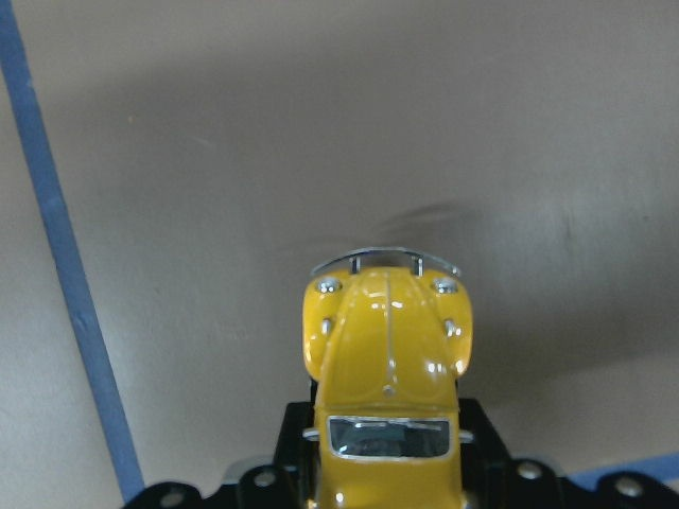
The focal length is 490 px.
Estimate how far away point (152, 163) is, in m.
0.176
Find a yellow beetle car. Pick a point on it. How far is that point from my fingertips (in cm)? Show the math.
Where the fingertips would meet: at (380, 432), depth ~ 16.0 cm
Yellow beetle car: at (387, 317), depth ~ 13.1 cm
Ahead = object depth - fingertip depth = 13.1 - 16.0 = -2.9 cm
Right of the fingertips ~ 0.0 cm
Down from the fingertips ~ -4.1 cm
Straight-line distance = sqrt(ahead**2 + right**2 + down**2) = sqrt((-2.9)**2 + 0.0**2 + (-4.1)**2) = 5.0 cm
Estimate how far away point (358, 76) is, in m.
0.171
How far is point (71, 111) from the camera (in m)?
0.176
